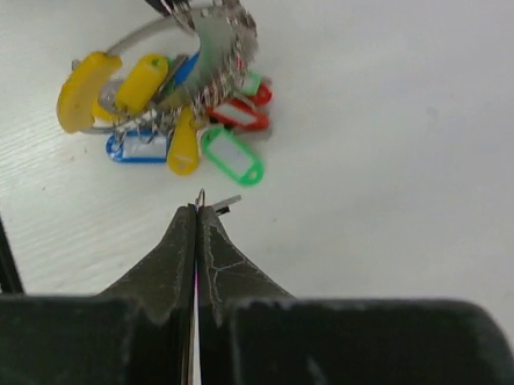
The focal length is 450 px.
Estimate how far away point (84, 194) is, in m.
0.306
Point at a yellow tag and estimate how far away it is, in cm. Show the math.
Pixel: (183, 157)
Endpoints: (183, 109), (183, 175)
Size in pixels = 175 - 109 = 66 px
Real size ≈ 4.4 cm
Distance from the camera = focal length * real size / size in pixels = 450 * 4.4 / 66 = 30.0 cm
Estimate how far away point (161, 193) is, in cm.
30.6
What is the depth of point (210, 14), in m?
0.188
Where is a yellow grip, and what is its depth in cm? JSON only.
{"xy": [80, 92], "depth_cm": 20.6}
